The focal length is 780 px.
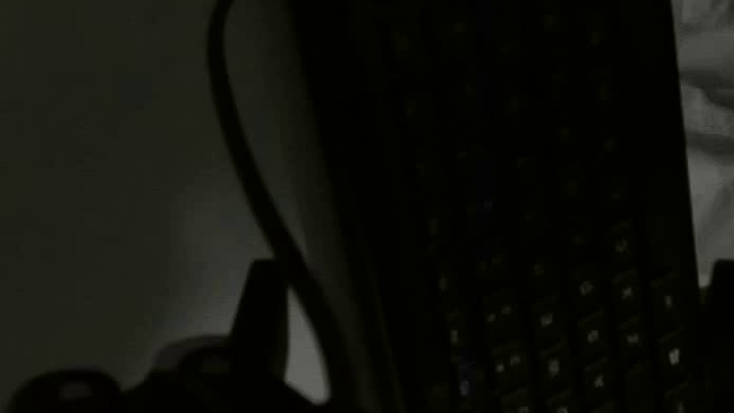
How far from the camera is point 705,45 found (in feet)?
1.867

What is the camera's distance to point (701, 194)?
24.21 inches

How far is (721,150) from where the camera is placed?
61.2cm

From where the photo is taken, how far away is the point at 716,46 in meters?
0.570

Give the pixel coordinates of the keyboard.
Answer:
(531, 137)

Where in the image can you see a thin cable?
[238,129]
